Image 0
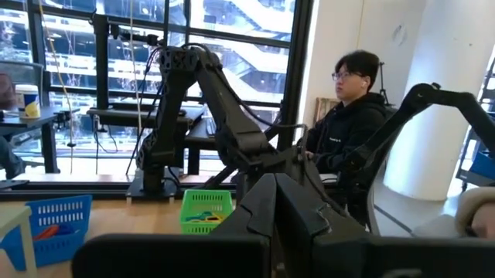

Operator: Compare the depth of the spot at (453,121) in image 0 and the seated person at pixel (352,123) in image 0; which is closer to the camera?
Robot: Looks like the seated person at pixel (352,123) in image 0.
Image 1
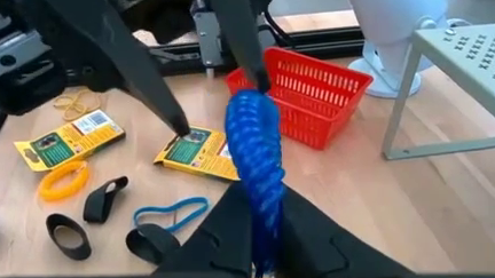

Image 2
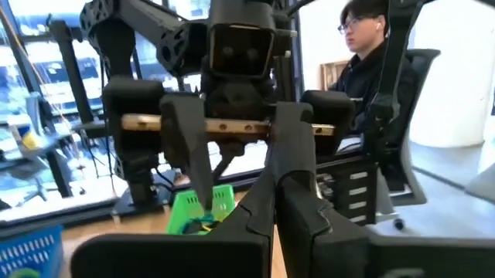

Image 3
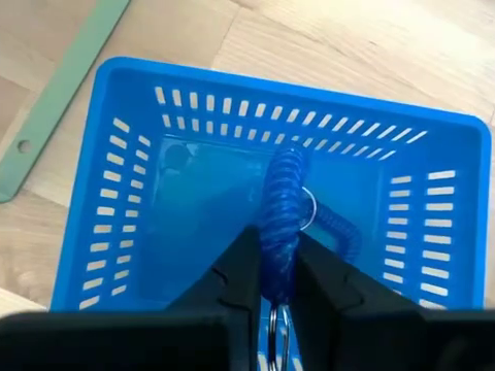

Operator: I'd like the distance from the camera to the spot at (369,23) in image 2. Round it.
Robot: 0.9 metres from the camera.
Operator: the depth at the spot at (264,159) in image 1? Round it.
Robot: Depth: 0.1 metres.
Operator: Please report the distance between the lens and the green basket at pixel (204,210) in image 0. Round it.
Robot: I'd estimate 0.6 metres.
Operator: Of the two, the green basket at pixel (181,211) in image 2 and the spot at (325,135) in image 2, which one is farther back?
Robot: The green basket at pixel (181,211) in image 2 is the more distant one.
